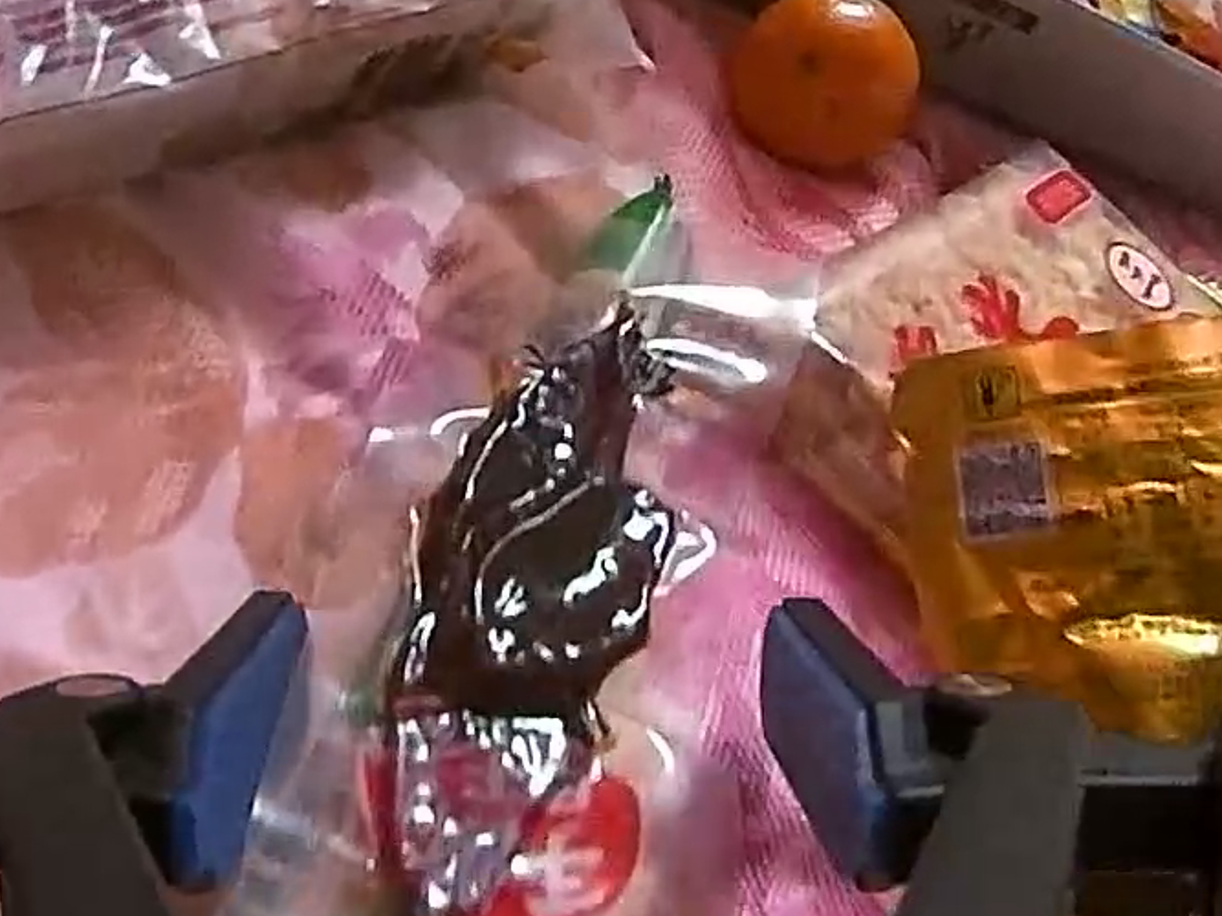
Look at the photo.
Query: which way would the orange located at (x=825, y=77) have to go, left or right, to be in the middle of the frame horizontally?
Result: Left
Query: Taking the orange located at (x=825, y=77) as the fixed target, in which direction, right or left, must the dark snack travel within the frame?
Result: Right
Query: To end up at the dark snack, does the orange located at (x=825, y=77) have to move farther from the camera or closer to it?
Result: Closer
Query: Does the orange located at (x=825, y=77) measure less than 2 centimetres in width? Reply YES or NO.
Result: NO
